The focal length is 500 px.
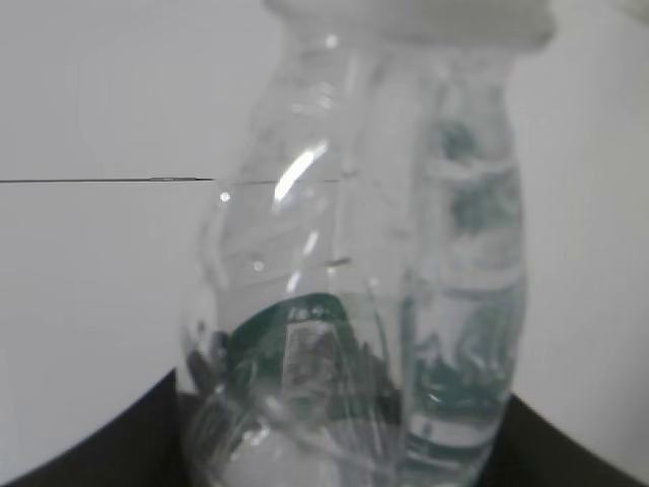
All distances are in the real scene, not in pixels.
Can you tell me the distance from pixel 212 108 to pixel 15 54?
100 millimetres

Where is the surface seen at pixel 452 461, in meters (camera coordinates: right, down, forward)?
(0.024, 0.045, 0.098)

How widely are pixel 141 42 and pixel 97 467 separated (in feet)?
0.81

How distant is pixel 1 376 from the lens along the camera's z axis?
0.727 ft

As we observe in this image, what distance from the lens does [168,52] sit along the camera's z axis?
10.48 inches

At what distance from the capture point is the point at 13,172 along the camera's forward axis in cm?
23.9

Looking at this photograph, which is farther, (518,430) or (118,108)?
(118,108)

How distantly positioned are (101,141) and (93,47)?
1.99 inches

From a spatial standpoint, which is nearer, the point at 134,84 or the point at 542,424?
the point at 542,424

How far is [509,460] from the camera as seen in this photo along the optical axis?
73 mm

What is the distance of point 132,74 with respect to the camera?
10.32 inches

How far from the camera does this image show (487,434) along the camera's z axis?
83 mm

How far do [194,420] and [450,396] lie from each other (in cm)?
4.9

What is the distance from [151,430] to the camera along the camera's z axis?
7.7 centimetres

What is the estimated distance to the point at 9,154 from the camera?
24.1 centimetres

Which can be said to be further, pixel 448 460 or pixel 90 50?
pixel 90 50

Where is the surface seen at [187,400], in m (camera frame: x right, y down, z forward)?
(-0.024, 0.030, 0.087)
